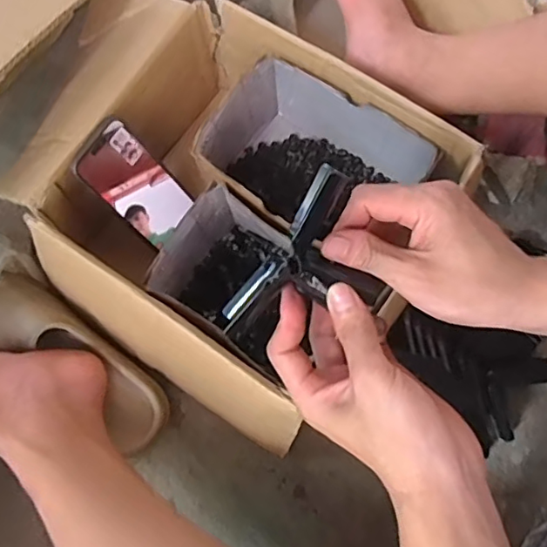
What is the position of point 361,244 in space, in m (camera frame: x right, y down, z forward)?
(0.053, -0.017, 0.342)

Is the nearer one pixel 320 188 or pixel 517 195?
pixel 320 188

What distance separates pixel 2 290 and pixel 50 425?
162mm

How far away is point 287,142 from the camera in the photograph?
0.665m

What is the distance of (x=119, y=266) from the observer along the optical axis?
608mm

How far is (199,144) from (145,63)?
0.324ft

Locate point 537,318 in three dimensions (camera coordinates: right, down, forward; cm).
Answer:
(15.4, 2.6, 33.5)

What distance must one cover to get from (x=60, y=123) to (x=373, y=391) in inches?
16.98

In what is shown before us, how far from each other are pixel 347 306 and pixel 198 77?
0.405 meters

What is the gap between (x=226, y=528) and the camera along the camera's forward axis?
1.806 feet

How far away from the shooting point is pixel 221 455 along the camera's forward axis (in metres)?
0.573

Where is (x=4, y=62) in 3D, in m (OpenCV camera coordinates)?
(-0.246, -0.193, 0.526)

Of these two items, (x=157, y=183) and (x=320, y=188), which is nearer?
(x=320, y=188)

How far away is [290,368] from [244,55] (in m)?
0.415

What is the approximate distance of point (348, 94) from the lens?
22.60 inches

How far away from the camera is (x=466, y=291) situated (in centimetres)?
33.0

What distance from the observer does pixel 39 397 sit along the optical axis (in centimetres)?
49.2

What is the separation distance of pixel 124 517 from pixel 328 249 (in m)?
0.271

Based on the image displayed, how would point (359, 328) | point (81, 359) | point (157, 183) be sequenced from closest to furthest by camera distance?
point (359, 328) → point (81, 359) → point (157, 183)

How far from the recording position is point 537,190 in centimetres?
65.7

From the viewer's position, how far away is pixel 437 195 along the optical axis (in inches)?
13.22

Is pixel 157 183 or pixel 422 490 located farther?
pixel 157 183

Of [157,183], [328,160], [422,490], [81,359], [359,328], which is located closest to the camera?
[422,490]
